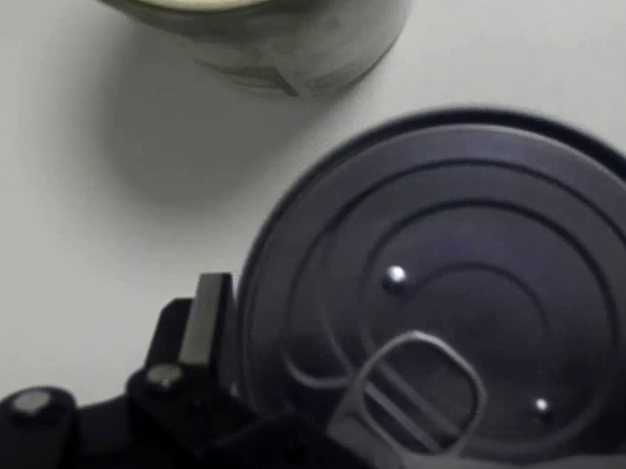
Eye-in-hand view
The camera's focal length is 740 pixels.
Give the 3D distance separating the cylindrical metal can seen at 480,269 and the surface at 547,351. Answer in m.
About 0.019 m, straight-line.
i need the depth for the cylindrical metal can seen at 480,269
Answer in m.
The camera is 0.140 m from the cylindrical metal can seen at 480,269.
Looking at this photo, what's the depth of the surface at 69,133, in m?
Estimated at 0.224 m.
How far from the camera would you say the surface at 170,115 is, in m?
Somewhere near 0.220 m.
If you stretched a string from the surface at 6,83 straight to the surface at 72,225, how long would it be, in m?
Roughly 0.049 m.
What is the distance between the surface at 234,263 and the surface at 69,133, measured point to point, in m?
Best guess: 0.065 m.
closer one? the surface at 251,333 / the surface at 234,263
The surface at 251,333, I think.
